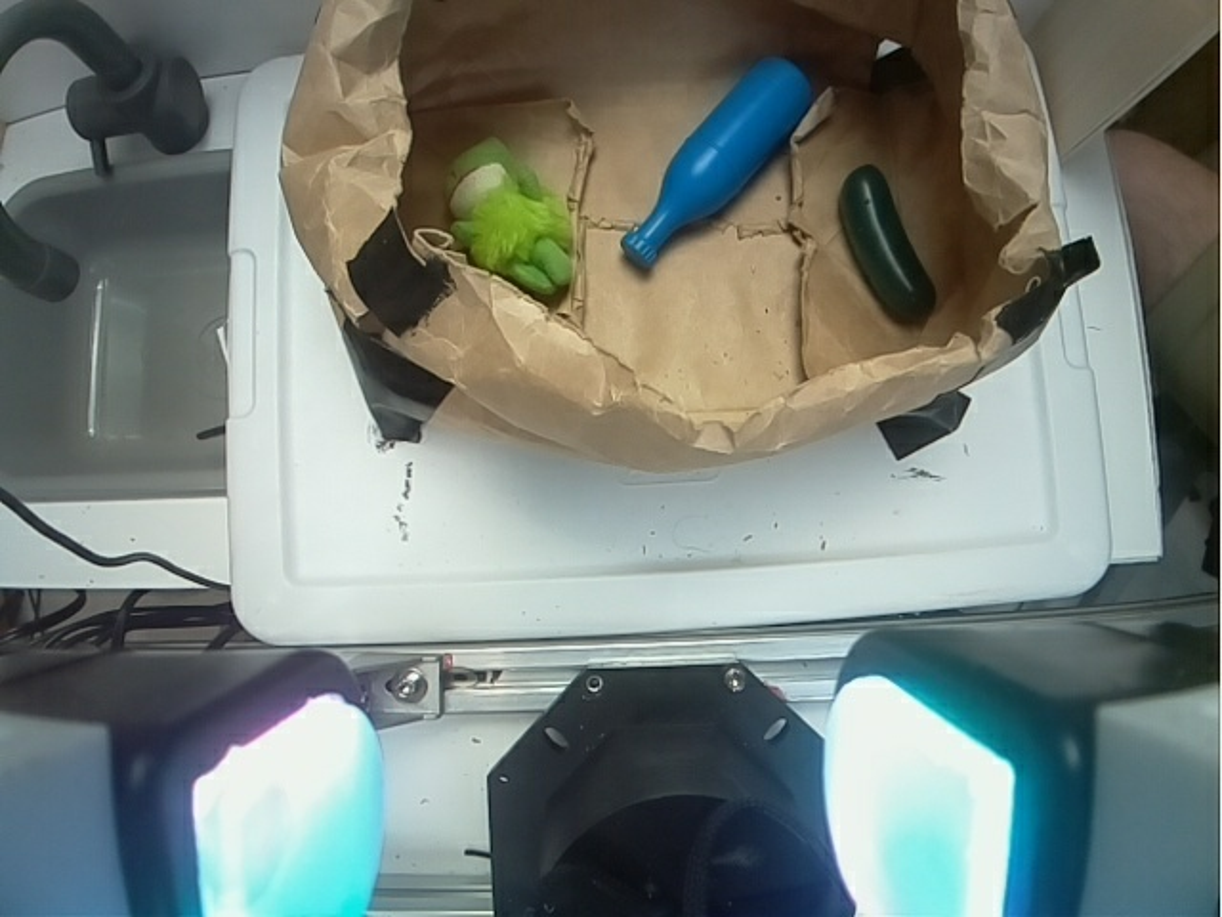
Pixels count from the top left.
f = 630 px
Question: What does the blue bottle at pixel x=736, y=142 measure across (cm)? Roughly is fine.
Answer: 3 cm

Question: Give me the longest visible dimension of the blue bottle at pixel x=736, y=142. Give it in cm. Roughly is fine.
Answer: 11 cm

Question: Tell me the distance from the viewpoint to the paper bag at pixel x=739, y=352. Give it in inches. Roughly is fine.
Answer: 11 in

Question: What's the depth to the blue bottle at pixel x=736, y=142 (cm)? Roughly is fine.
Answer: 27 cm

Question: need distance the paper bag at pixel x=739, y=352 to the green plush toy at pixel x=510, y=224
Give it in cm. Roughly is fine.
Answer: 12 cm

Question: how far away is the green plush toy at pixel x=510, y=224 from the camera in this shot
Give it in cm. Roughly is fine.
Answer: 26 cm

